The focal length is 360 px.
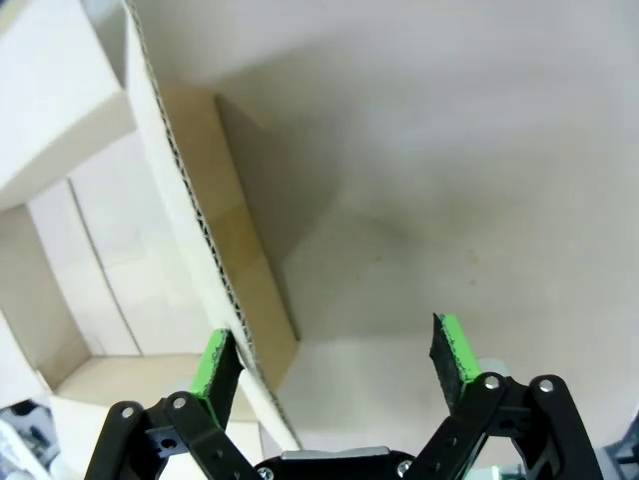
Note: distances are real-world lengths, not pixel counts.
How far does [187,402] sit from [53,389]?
44.9 cm

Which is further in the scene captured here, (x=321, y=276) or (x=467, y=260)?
(x=321, y=276)

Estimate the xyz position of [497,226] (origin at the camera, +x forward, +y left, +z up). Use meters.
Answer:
(0.268, -0.142, 0.017)

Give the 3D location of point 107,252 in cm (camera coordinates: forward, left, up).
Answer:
(37.4, 24.8, -0.5)

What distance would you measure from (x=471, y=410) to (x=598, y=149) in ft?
0.85

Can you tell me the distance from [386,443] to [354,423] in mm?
50

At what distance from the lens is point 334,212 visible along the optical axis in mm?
298

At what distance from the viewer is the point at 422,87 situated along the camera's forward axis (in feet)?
0.81

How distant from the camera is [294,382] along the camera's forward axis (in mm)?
374

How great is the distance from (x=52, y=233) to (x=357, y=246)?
40.0 cm

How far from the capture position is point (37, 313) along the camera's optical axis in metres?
0.39

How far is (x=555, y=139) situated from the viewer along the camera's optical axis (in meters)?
0.23

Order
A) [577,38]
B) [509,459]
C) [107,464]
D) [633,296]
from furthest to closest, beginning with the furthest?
[509,459] → [633,296] → [577,38] → [107,464]

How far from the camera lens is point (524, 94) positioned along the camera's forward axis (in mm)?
229

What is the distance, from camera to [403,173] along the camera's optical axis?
0.27m

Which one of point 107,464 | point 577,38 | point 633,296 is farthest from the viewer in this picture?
point 633,296

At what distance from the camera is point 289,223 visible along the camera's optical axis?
0.31 m

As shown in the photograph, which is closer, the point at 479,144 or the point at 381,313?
the point at 479,144

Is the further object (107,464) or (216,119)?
(216,119)

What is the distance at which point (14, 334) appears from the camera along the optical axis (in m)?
0.34

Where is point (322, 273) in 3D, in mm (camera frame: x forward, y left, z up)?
(320, -2, -22)

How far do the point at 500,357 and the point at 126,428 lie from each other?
320mm

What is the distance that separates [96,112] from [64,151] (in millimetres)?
80
